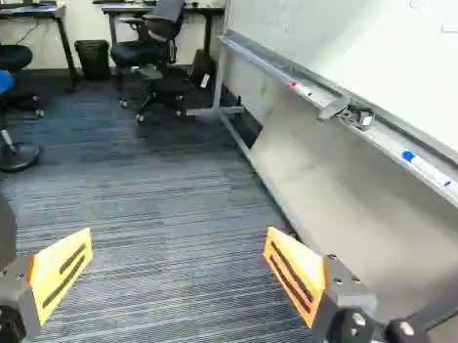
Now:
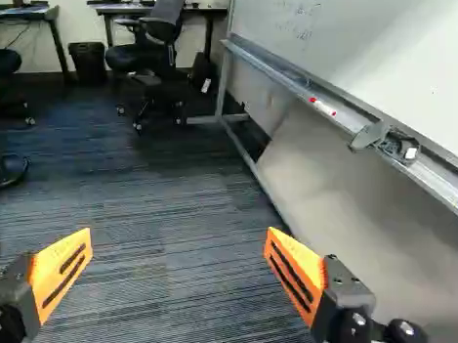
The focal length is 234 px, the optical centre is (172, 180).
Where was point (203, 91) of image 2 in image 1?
[202, 86]
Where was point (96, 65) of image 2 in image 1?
[100, 61]
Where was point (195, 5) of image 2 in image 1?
[195, 4]
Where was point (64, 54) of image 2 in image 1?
[71, 51]
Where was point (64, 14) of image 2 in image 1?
[71, 13]
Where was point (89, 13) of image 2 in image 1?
[95, 12]
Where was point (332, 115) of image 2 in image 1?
[308, 96]
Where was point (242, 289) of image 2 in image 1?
[233, 254]
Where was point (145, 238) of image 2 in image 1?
[147, 213]
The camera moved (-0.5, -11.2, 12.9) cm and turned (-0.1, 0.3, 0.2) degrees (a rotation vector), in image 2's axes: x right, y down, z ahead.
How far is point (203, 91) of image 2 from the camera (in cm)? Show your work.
Same point in image 1: (202, 86)
Lens distortion: small
With the camera's turn undone = (202, 86) rotated by (0.1, -0.3, -0.2) degrees = (200, 85)
Disparity in y = 85 − 91 = -6 px, too small to triangulate
Depth by eye ≈ 251.6 cm
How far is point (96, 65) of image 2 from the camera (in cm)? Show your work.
Same point in image 1: (100, 61)
Lens distortion: small
With the camera's turn undone = (100, 61) rotated by (0.1, -0.3, -0.2) degrees = (98, 61)
Disparity in y = 61 − 65 = -4 px, too small to triangulate
Depth by eye ≈ 262.0 cm
